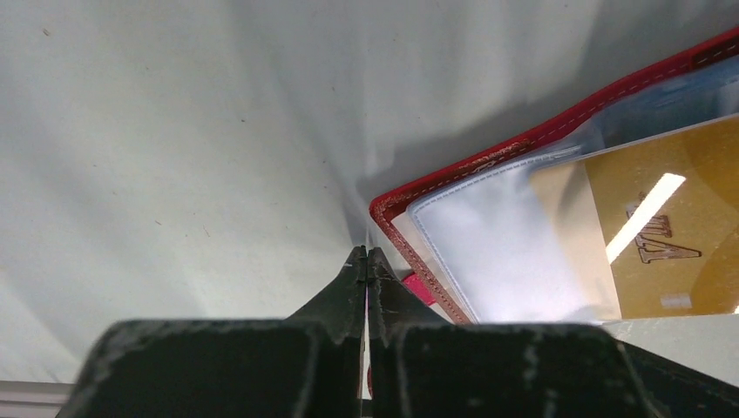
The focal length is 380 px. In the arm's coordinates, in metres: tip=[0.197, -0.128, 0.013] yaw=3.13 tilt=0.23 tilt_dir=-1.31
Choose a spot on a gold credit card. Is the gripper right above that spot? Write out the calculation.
Gold credit card: pixel (655, 187)
Going straight down, the gripper lands at: (369, 248)
Gap right in the picture: about 0.083 m
Gap up in the picture: about 0.046 m
Picture right, in the arm's axes = (cos(yaw), sin(yaw)) = (cos(3.13), sin(3.13)) = (-1.000, 0.012)
Picture up, in the arm's axes = (-sin(yaw), cos(yaw)) = (-0.012, -1.000)
Move = gap right * picture right + gap up * picture up = 0.083 * (-1.000, 0.012) + 0.046 * (-0.012, -1.000) = (-0.084, -0.045) m
New position = tip + move = (0.197, -0.128) + (-0.084, -0.045) = (0.113, -0.173) m
Length of the move = sqrt((-0.084)^2 + (-0.045)^2) = 0.095 m
Lined up (within 0.02 m)? 0.095 >= 0.02, so no
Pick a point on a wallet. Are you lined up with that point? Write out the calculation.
Wallet: pixel (457, 247)
Going straight down, the gripper lands at: (369, 248)
Gap right in the picture: about 0.034 m
Gap up in the picture: about 0.010 m
Picture right, in the arm's axes = (cos(yaw), sin(yaw)) = (cos(3.13), sin(3.13)) = (-1.000, 0.012)
Picture up, in the arm's axes = (-sin(yaw), cos(yaw)) = (-0.012, -1.000)
Move = gap right * picture right + gap up * picture up = 0.034 * (-1.000, 0.012) + 0.010 * (-0.012, -1.000) = (-0.034, -0.010) m
New position = tip + move = (0.197, -0.128) + (-0.034, -0.010) = (0.163, -0.138) m
Length of the move = sqrt((-0.034)^2 + (-0.010)^2) = 0.035 m
Lined up (within 0.02 m)? 0.035 >= 0.02, so no
